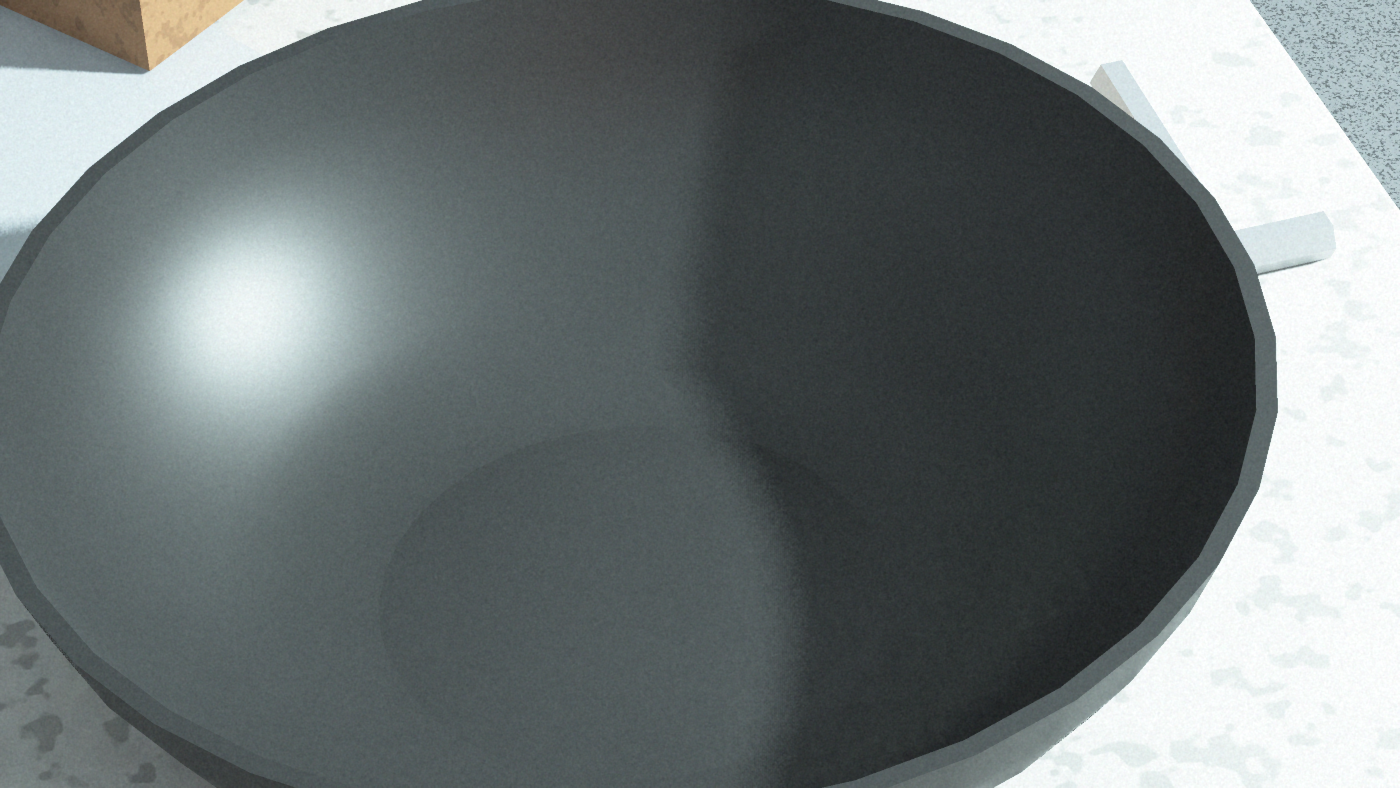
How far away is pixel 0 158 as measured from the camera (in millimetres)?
725

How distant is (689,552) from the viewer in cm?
64.1

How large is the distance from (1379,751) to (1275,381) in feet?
0.19

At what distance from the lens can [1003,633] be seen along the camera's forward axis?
0.62 m

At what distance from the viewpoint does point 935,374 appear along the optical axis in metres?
0.66

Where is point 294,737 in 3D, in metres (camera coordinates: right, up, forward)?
(-0.057, -0.049, 0.605)

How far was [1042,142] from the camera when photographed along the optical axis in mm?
653

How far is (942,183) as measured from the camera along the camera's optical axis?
0.66 meters

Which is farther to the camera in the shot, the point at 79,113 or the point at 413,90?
the point at 79,113

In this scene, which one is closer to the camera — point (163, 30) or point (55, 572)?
point (55, 572)

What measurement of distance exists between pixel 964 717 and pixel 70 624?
126 millimetres

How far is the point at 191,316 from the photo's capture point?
650 mm

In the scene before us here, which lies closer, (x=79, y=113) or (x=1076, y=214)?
(x=1076, y=214)

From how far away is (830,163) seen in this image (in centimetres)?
67.2

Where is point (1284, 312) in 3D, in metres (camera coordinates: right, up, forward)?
(0.094, 0.013, 0.685)

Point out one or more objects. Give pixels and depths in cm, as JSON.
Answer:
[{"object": "bowl", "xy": [628, 403], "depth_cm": 66.7}]

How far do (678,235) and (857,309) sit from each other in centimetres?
3.2

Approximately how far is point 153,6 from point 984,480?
0.18 metres
